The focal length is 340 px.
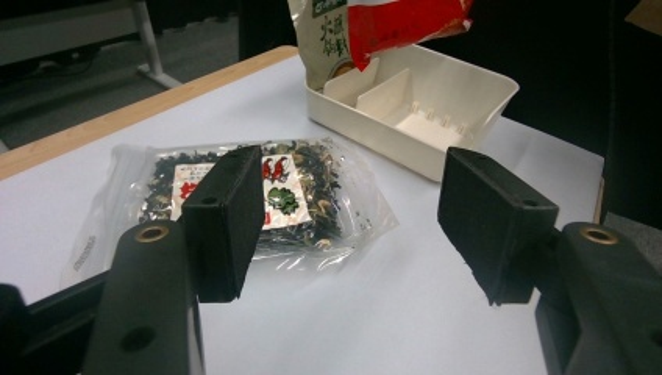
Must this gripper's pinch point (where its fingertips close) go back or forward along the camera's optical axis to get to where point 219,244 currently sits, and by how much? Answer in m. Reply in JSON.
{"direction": "back", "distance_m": 0.031}

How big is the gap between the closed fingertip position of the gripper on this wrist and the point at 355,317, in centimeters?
19.5

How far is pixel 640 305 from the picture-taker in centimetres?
5.4

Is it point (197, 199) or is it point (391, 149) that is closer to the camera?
point (197, 199)

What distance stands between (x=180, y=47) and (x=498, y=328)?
2.330m

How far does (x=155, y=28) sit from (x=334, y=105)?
7.410ft

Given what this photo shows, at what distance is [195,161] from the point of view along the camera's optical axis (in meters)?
0.356

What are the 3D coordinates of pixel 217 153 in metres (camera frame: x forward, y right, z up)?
(0.370, -0.124, 0.037)

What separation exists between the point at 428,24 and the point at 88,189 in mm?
383

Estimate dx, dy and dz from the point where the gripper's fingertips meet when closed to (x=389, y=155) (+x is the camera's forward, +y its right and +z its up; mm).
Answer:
(302, 66, 34)

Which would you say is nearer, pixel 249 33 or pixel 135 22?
pixel 249 33

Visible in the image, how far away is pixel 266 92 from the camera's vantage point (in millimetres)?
510

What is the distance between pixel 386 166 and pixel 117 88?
1772mm

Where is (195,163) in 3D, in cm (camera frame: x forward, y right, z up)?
(35.3, -14.1, 2.6)

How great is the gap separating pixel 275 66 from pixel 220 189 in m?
0.545

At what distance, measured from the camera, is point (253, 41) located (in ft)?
4.742

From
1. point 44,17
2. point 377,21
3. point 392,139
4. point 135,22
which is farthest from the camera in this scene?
point 135,22

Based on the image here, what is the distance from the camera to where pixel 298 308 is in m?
0.270

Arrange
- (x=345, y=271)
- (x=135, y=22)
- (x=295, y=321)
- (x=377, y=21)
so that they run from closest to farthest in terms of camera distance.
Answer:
(x=295, y=321), (x=345, y=271), (x=377, y=21), (x=135, y=22)

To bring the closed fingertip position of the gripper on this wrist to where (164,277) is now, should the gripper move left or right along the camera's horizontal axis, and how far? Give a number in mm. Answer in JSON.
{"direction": "left", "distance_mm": 35}

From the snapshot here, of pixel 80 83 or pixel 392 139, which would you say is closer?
pixel 392 139

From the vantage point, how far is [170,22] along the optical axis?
2197 mm

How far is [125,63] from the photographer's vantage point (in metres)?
1.876

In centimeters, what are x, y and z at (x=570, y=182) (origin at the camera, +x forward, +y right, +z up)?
(42.4, 30.2, 0.7)

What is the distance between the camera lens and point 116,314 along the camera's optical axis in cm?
5.4

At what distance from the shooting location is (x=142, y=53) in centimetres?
198.1

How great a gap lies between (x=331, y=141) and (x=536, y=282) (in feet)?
1.141
